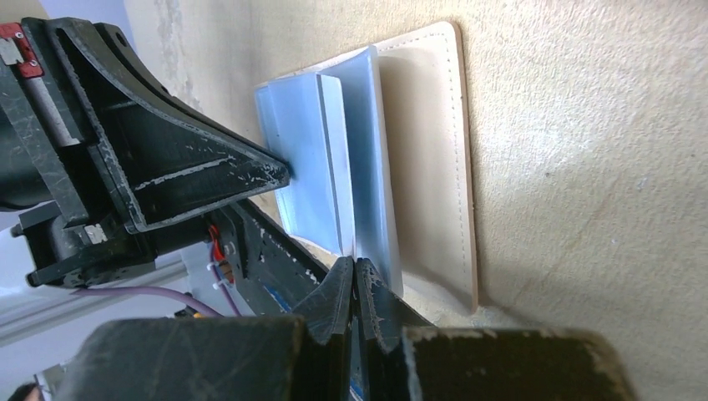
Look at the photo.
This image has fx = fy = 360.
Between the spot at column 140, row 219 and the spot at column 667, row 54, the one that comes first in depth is the spot at column 667, row 54.
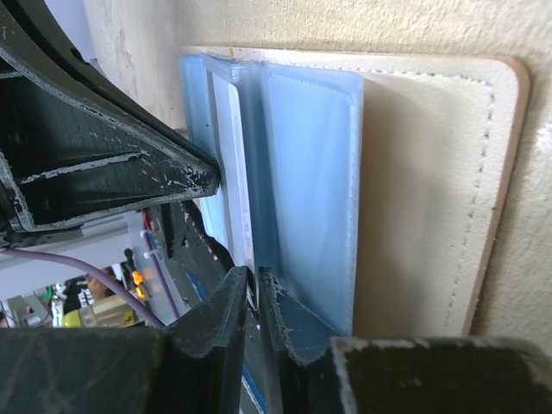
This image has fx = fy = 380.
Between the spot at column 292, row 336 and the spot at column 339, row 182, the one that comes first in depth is the spot at column 292, row 336.
